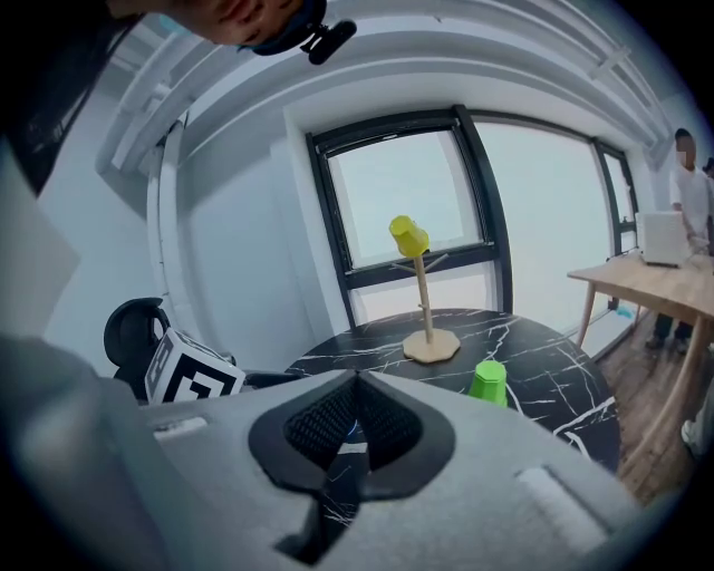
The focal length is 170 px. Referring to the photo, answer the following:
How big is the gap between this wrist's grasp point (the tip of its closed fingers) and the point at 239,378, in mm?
103

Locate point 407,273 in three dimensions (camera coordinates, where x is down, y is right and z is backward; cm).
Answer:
(-6.6, 26.5, -88.9)

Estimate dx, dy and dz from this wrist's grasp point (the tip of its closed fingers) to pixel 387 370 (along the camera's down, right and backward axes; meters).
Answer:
(0.160, 0.079, -0.284)

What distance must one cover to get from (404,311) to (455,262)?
40.9cm

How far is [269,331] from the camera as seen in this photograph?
2.382 ft

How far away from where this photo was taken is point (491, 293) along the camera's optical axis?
2.918ft

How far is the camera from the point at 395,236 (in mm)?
324

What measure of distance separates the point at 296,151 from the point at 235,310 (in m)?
0.824

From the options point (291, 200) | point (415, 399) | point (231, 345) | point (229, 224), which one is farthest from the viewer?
point (231, 345)

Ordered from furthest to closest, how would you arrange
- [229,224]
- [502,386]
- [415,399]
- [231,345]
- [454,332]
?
1. [231,345]
2. [229,224]
3. [454,332]
4. [502,386]
5. [415,399]

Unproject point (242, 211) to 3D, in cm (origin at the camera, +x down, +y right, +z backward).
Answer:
(-34.0, -52.8, -63.7)

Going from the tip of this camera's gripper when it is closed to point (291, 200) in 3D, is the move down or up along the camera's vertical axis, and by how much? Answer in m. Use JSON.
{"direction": "up", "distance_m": 0.393}

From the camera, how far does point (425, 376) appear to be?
33.4 centimetres

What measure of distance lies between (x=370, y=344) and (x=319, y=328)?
0.247 metres

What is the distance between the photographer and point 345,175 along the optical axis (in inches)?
35.19

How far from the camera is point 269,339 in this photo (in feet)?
2.410

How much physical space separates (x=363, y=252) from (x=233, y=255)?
688 mm

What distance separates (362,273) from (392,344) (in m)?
0.483

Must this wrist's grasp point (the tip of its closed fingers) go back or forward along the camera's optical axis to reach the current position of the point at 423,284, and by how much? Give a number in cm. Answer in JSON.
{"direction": "forward", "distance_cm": 30.2}

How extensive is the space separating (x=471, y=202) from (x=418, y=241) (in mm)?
833

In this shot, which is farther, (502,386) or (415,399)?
(502,386)

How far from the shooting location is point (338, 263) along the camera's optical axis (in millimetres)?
884

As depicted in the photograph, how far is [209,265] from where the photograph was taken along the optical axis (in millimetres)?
716

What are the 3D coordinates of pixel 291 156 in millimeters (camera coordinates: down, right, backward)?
(-535, -277, -566)

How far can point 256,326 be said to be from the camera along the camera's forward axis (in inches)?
28.81

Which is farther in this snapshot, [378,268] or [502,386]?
[378,268]
